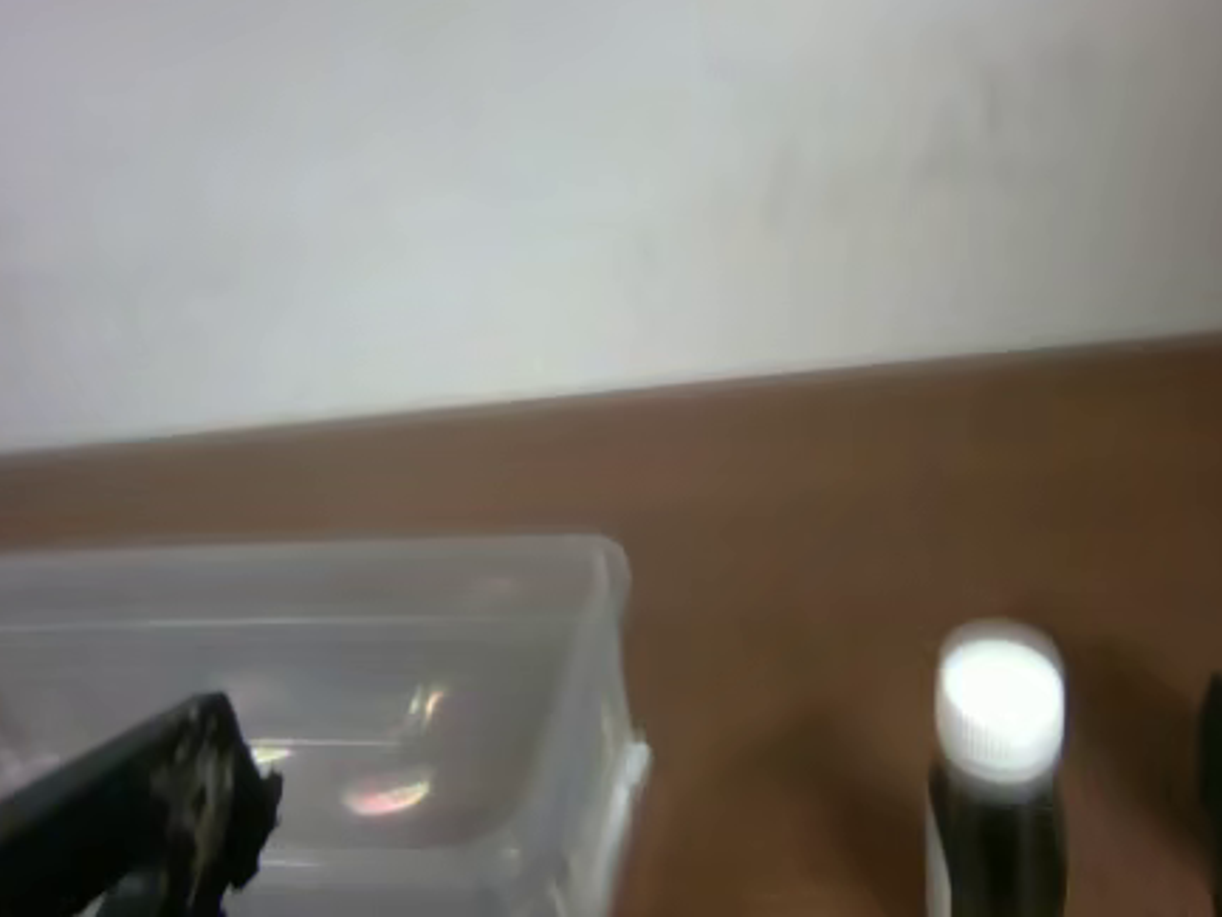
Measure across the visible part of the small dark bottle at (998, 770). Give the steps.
True size ≈ 2.9 cm
Edges: (932, 770), (1054, 770)
Size in pixels = 1054 − 932 = 122 px
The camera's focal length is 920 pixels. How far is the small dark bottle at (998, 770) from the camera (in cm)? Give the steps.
Distance from the camera = focal length × true size / size in pixels = 920 × 2.9 / 122 = 21.9 cm
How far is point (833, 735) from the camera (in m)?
0.360
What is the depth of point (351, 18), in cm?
56.4
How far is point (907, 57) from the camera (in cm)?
55.2
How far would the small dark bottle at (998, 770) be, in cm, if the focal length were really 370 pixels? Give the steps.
Distance from the camera = focal length × true size / size in pixels = 370 × 2.9 / 122 = 8.8 cm
